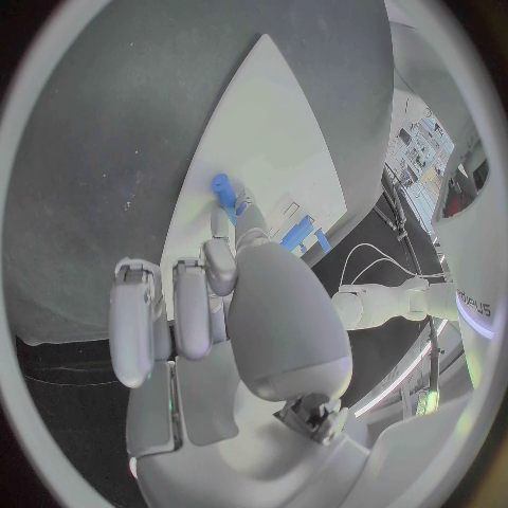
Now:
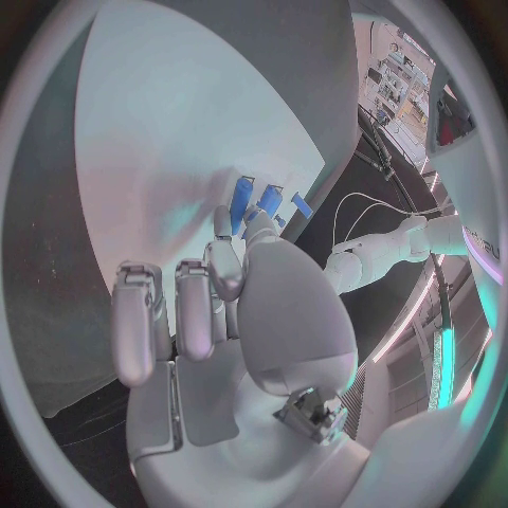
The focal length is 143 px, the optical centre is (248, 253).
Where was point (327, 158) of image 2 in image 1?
[350, 206]
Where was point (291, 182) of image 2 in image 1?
[319, 218]
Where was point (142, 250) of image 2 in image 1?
[208, 224]
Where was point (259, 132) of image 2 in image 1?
[310, 174]
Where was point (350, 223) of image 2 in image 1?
[359, 270]
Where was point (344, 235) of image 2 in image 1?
[351, 279]
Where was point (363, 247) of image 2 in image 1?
[367, 293]
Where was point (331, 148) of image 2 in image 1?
[355, 199]
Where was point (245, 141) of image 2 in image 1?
[300, 177]
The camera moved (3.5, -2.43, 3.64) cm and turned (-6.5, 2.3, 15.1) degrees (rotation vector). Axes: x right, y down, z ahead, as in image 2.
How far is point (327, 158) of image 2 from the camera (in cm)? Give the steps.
Match in image 1: (350, 206)
Lens distortion: too large to triangulate
Depth ≈ 27.4 cm
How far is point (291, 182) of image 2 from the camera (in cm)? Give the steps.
Match in image 1: (319, 218)
Lens distortion: too large to triangulate
Depth ≈ 22.0 cm
